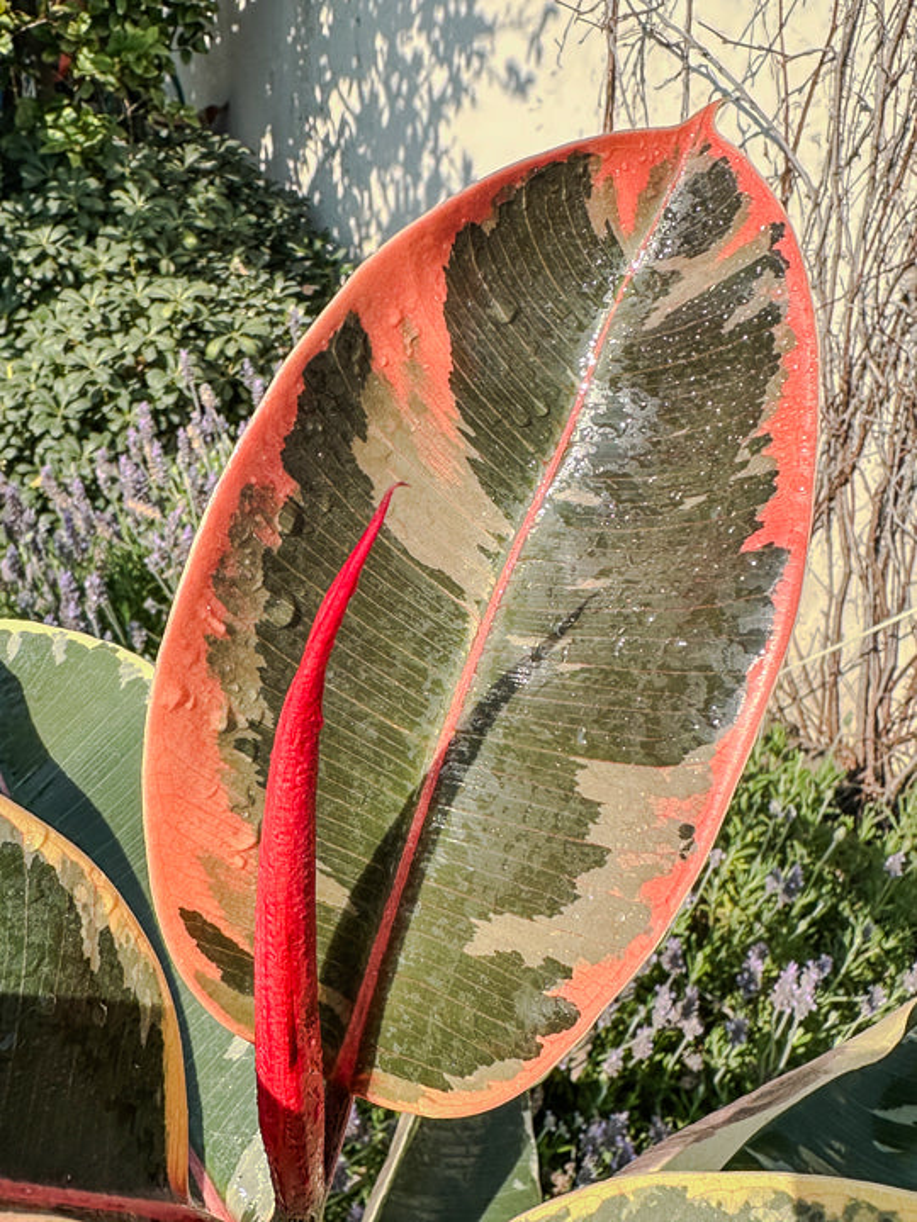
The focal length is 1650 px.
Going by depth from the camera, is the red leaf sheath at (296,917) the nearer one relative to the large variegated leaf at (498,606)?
Yep
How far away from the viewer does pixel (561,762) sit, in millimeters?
That's 295 millimeters.
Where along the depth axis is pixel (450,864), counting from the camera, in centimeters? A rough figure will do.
Looks like 30 centimeters.
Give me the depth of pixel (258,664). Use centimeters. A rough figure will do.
Roughly 29 centimeters from the viewpoint.
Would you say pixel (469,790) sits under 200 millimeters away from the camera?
Nope
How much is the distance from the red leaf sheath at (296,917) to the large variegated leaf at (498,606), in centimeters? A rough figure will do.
Just about 8 centimeters.
